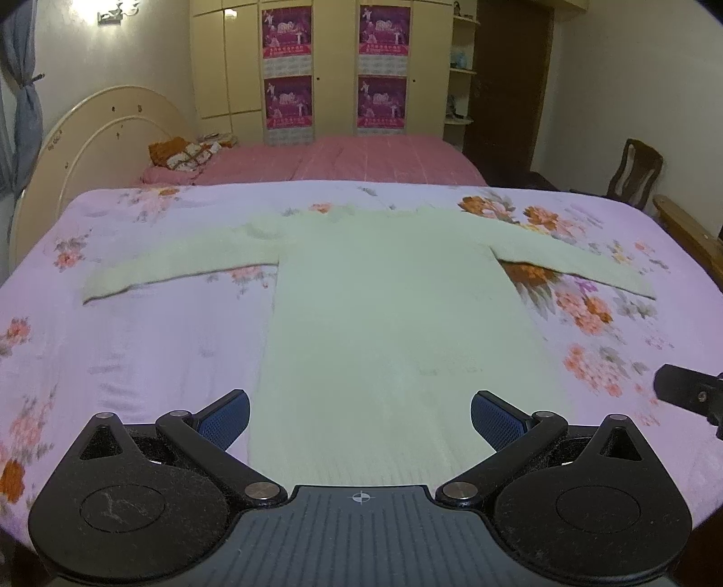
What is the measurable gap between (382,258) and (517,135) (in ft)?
11.319

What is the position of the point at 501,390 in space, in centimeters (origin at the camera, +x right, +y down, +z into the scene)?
(16.8, 9.3, 37.4)

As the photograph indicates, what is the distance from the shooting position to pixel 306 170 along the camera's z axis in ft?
5.290

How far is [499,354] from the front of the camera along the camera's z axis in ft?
1.365

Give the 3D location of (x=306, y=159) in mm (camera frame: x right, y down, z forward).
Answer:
(-319, -888, 1785)

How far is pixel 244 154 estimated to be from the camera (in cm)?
206.1

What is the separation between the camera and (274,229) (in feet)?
2.100

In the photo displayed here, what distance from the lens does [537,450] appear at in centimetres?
7.4

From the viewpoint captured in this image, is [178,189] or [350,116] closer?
[178,189]

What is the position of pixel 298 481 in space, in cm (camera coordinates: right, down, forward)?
(-6.0, 16.2, 29.3)

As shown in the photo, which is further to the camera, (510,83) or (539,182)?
(539,182)

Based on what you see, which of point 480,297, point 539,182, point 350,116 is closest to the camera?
point 480,297

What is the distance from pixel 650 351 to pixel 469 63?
3.238m

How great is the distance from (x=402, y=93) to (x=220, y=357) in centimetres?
276.2

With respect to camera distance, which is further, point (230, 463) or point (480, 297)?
point (480, 297)

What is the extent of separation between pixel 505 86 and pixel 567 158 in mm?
972

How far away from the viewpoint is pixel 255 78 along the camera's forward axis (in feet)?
7.146

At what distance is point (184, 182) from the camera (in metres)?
1.675

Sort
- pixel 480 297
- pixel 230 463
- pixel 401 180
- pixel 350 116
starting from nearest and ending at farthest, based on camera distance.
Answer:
pixel 230 463, pixel 480 297, pixel 401 180, pixel 350 116

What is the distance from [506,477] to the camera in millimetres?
66

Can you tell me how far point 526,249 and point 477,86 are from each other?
3.046m

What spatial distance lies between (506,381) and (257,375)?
0.305 m

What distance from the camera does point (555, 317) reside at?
47.3 centimetres
